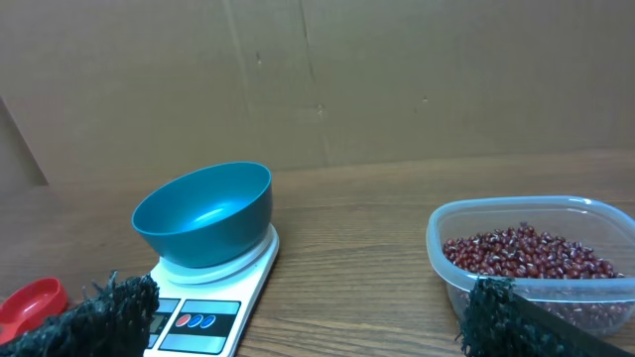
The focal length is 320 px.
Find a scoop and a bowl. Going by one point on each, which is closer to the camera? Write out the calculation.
Scoop: pixel (38, 301), depth ≈ 39.9 cm
Bowl: pixel (208, 193), depth ≈ 46.6 cm
Compare the depths: 39.9 < 46.6
Closer to the camera: scoop
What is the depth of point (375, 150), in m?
0.625
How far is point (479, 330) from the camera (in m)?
0.090
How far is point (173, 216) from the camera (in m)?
0.435
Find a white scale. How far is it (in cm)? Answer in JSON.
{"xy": [208, 296], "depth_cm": 34.6}
